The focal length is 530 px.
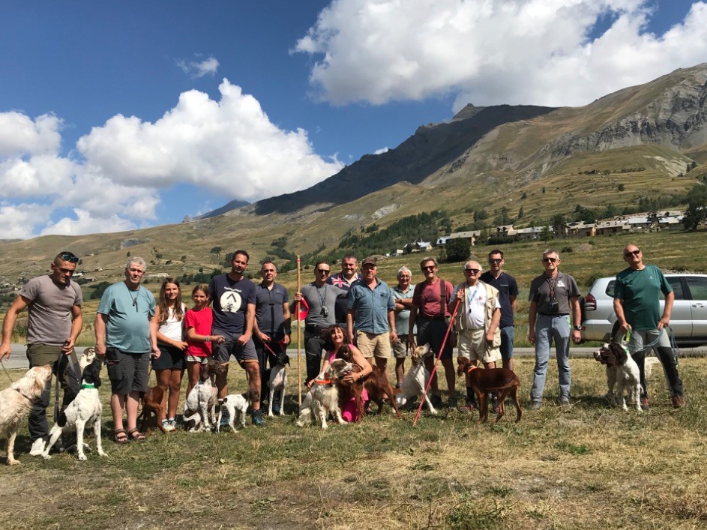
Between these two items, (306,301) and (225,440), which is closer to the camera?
(225,440)

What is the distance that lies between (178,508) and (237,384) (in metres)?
7.21

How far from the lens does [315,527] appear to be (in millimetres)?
4043

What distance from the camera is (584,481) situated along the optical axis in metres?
4.78

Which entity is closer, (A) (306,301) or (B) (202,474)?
(B) (202,474)

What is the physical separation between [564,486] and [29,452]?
6.03 metres

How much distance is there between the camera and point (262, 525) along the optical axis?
412cm

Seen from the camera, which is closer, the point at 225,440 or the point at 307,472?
the point at 307,472

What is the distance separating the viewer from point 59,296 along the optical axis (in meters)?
6.19

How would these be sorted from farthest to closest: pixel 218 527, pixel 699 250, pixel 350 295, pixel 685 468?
pixel 699 250 → pixel 350 295 → pixel 685 468 → pixel 218 527

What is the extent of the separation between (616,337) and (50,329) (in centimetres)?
777

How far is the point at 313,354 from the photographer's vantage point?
8.37 metres

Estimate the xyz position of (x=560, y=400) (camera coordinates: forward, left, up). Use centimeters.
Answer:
(816, -324, -213)

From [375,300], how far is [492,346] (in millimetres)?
1861

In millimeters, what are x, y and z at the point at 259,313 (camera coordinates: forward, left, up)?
(8144, 1446, -757)

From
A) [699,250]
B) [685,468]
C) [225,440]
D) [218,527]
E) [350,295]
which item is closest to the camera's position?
[218,527]

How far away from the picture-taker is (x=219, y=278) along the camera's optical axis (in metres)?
7.63

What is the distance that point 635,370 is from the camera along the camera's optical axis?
7.45 metres

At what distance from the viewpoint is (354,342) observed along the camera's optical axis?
8.18m

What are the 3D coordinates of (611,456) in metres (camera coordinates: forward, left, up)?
(5.44, -2.70, -2.00)

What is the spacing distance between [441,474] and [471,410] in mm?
2944

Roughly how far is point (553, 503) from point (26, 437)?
6.74 m

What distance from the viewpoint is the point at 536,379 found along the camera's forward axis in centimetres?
787
